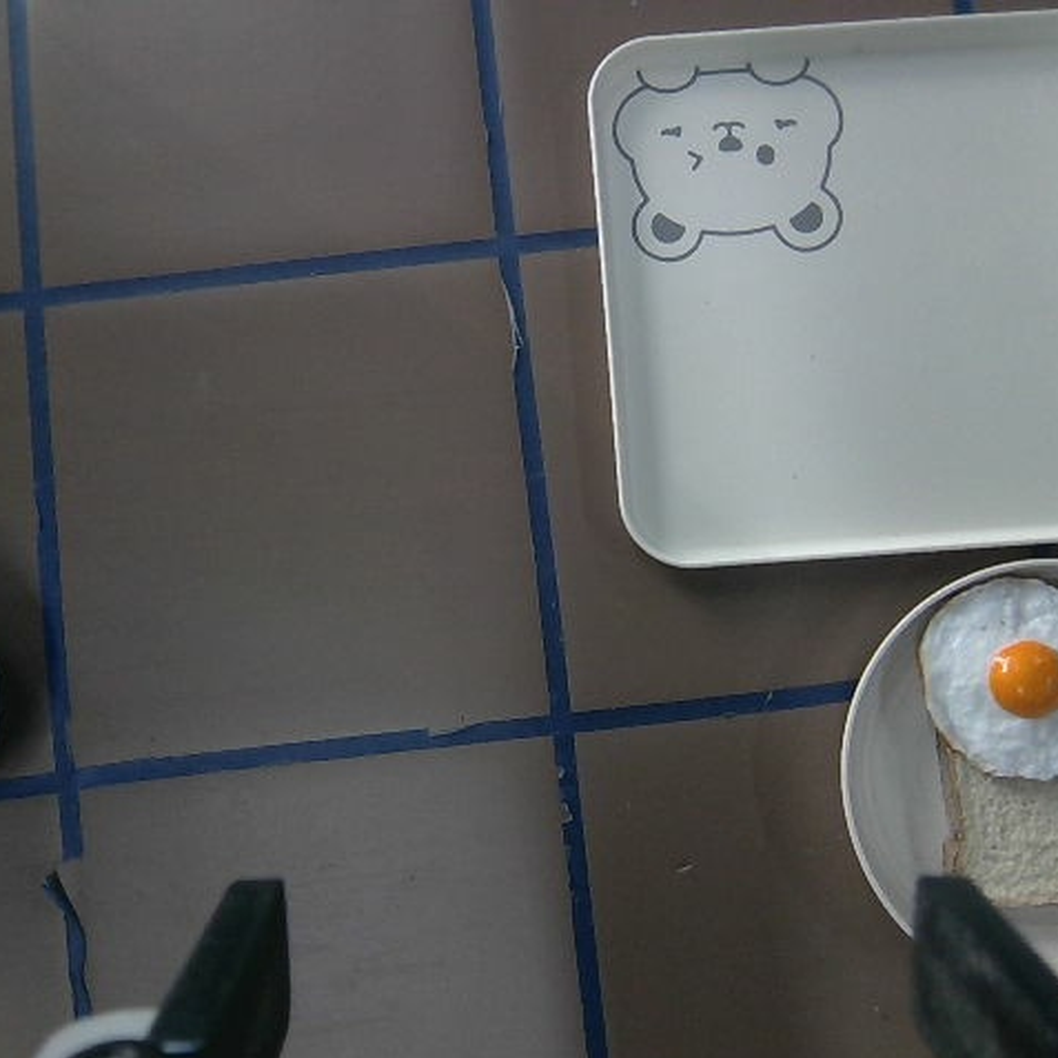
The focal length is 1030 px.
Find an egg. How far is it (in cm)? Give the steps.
Position in the image: (1021, 666)
Opposite edges: (1021, 580), (1021, 775)
Apparent size = 775 - 580 = 195 px
True size ~ 8.9 cm
Distance = focal length * true size / apparent size = 1030 * 8.9 / 195 = 47.0 cm
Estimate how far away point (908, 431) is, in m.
0.505
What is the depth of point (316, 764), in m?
0.496
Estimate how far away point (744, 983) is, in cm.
48.3
